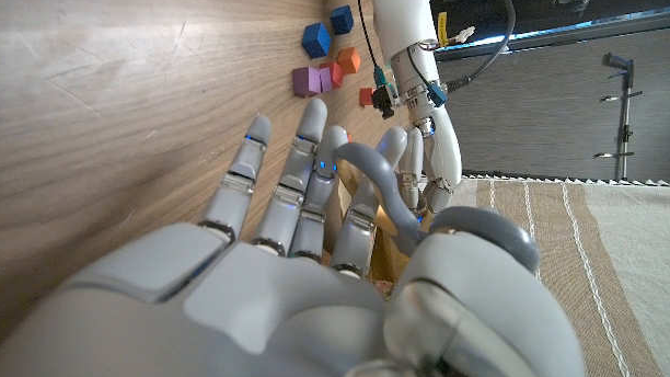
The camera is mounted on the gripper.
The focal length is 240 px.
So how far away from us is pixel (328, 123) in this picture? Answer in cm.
40.5 cm or so.
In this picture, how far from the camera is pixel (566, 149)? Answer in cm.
148.8 cm.
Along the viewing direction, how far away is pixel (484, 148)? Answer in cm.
The camera is 169.3 cm from pixel (484, 148).
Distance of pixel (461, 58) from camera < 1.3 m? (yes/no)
No.
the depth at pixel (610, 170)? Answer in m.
Pixel (610, 170) sits about 1.396 m away.
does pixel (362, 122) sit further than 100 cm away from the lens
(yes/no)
No.
